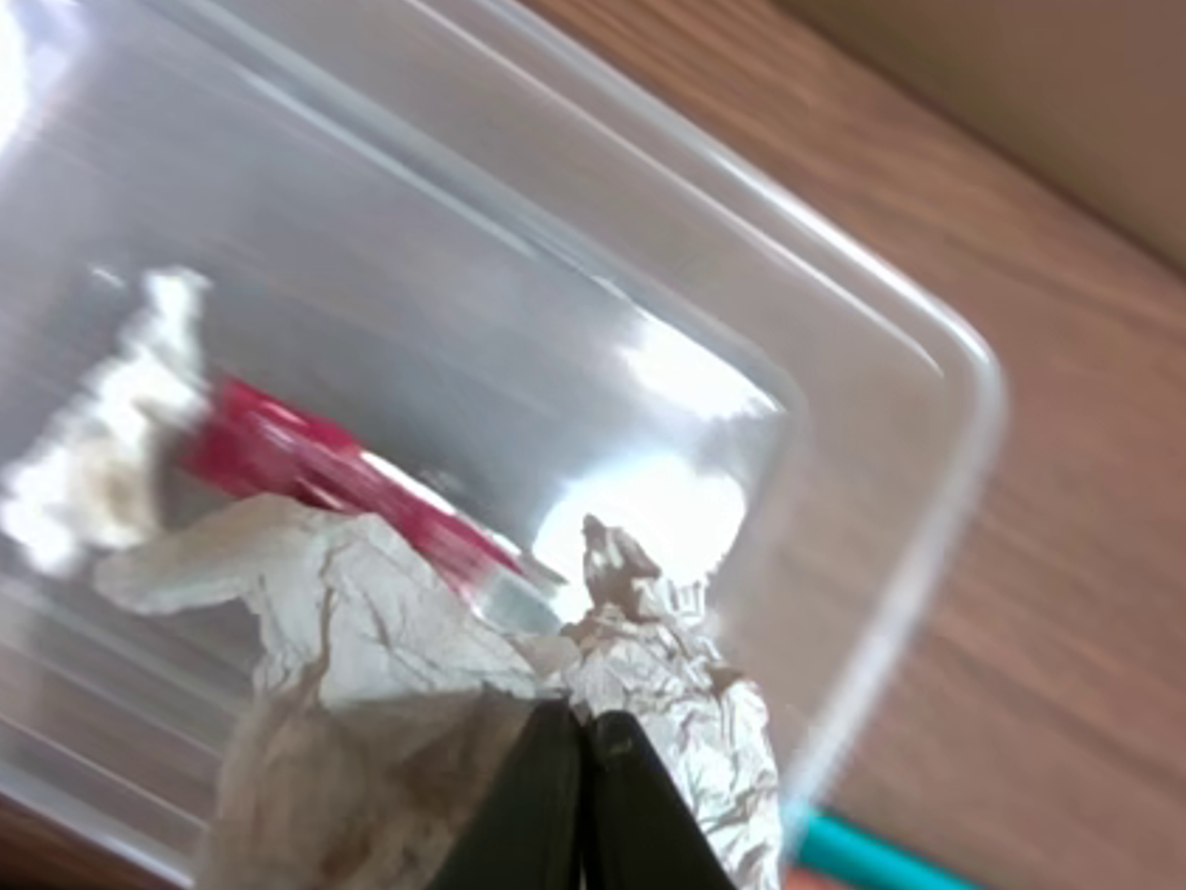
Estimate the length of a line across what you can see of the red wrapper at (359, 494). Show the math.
Actual size ~ 10.4 cm
Edge pixels: (203, 422), (519, 569)
Size in pixels = sqrt((519 - 203)**2 + (569 - 422)**2) = 349 px
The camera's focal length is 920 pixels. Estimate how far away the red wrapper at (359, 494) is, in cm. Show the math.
Distance = focal length * actual size / size in pixels = 920 * 10.4 / 349 = 27.4 cm
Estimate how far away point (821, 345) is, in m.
0.32
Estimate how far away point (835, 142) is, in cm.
32.1
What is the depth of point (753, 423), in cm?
30.9
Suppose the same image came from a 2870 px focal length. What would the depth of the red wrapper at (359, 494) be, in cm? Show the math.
Distance = focal length * actual size / size in pixels = 2870 * 10.4 / 349 = 85.5 cm
